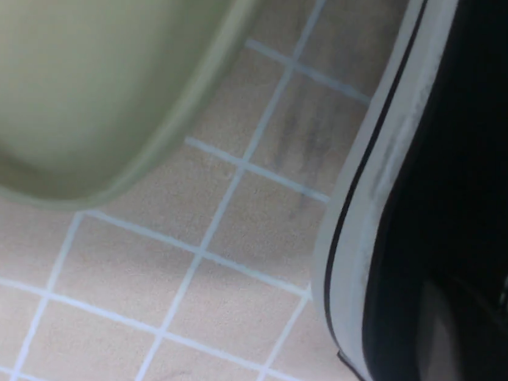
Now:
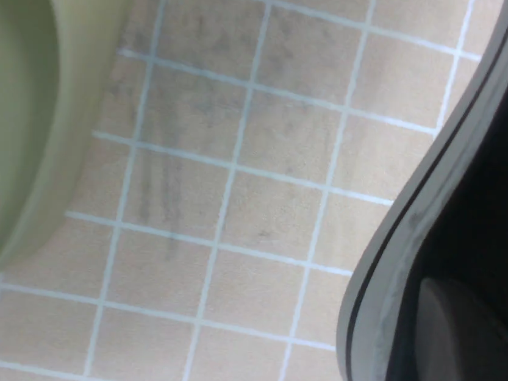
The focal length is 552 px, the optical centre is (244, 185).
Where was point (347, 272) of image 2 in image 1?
hidden
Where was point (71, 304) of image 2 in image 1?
[165, 248]
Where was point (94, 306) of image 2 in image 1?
[191, 254]
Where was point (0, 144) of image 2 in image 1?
[128, 35]
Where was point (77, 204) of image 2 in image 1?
[199, 129]
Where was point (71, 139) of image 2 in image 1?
[233, 51]
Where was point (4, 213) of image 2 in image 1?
[118, 130]
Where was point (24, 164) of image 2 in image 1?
[157, 70]
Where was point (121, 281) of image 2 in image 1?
[230, 233]
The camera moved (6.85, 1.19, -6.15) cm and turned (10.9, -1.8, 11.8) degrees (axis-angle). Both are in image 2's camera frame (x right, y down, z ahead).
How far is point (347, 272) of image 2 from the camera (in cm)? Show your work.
Same point in image 1: hidden, so can't triangulate
Estimated depth ≈ 27.8 cm
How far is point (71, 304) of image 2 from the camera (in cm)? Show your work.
Same point in image 1: (165, 248)
Lens distortion: small
Without the rotation = (165, 248) rotated by (-10.9, 1.8, -11.8) degrees = (206, 371)
Disparity in x = 206 − 71 = 135 px
Pixels from centre = 206 − 244 = -38 px
Depth = (focal length × move right − pixels from centre × move ahead) / disparity = (552 × 6.85 − (-38) × (-6.15)) / 135 = (3781.2 − 233.7) / 135 = 3547.5 / 135 = 26.3 cm
